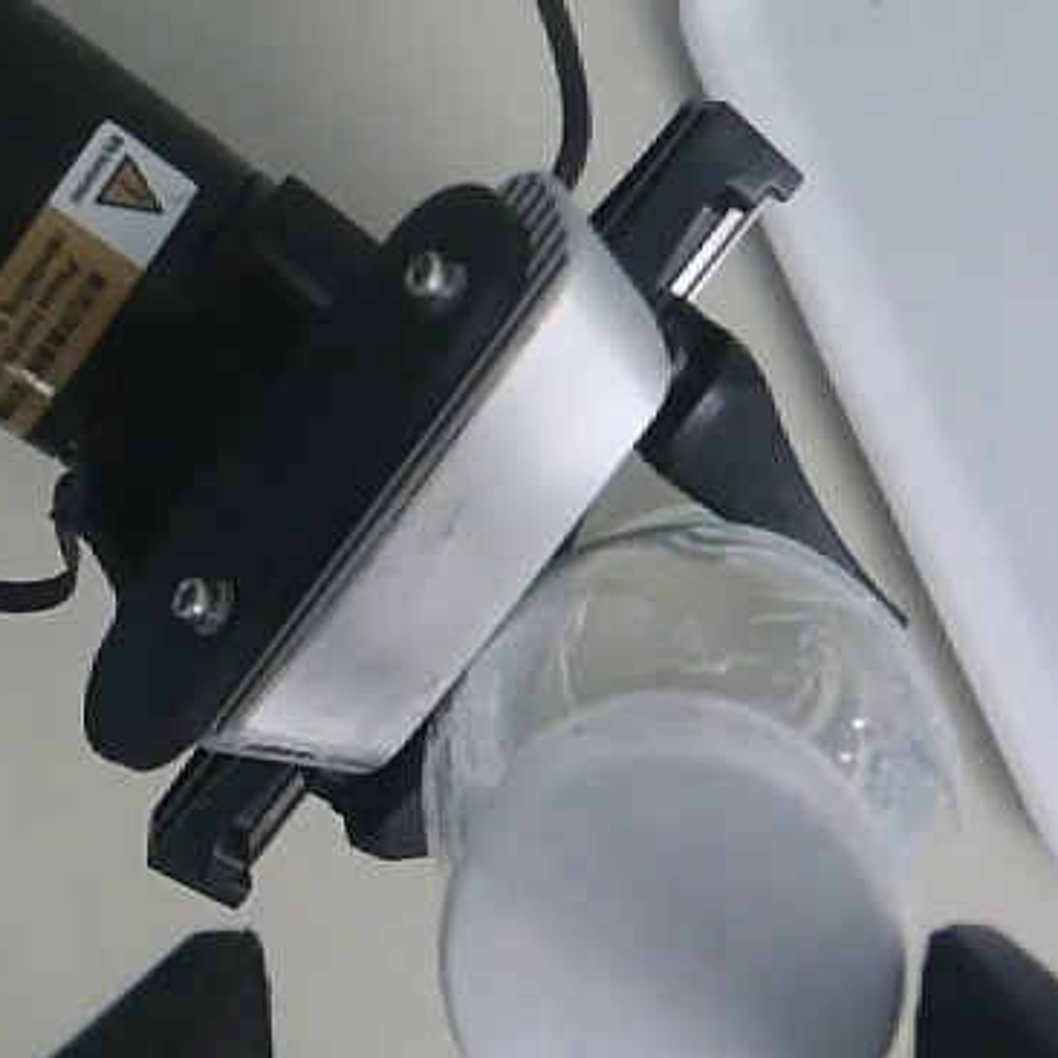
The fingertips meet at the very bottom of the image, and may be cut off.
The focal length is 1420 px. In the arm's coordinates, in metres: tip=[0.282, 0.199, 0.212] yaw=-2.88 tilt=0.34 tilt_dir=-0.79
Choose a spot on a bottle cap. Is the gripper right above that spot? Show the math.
Bottle cap: at (672, 952)
Where the gripper would land: (600, 1040)
Error right in the picture: about 0.006 m
Error up in the picture: about 0.009 m
Picture right, in the arm's axes = (cos(yaw), sin(yaw)) = (cos(-2.88), sin(-2.88)) = (-0.966, -0.259)
Picture up, in the arm's axes = (-sin(yaw), cos(yaw)) = (0.259, -0.966)
Move = error right * picture right + error up * picture up = 0.006 * (-0.966, -0.259) + 0.009 * (0.259, -0.966) = (-0.003, -0.010) m
New position = tip + move = (0.282, 0.199) + (-0.003, -0.010) = (0.279, 0.189) m
Distance to move = sqrt((-0.003)^2 + (-0.010)^2) = 0.010 m
Lined up (within 0.02 m)? 0.010 < 0.02, so yes
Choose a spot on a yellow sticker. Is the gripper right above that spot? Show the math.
Yellow sticker: at (82, 247)
Where the gripper would land: (600, 1040)
Error right in the picture: about -0.084 m
Error up in the picture: about 0.080 m
Picture right, in the arm's axes = (cos(yaw), sin(yaw)) = (cos(-2.88), sin(-2.88)) = (-0.966, -0.259)
Picture up, in the arm's axes = (-sin(yaw), cos(yaw)) = (0.259, -0.966)
Move = error right * picture right + error up * picture up = -0.084 * (-0.966, -0.259) + 0.080 * (0.259, -0.966) = (0.102, -0.056) m
New position = tip + move = (0.282, 0.199) + (0.102, -0.056) = (0.384, 0.143) m
Distance to move = sqrt(0.102^2 + (-0.056)^2) = 0.116 m
Lined up (within 0.02 m)? 0.116 >= 0.02, so no
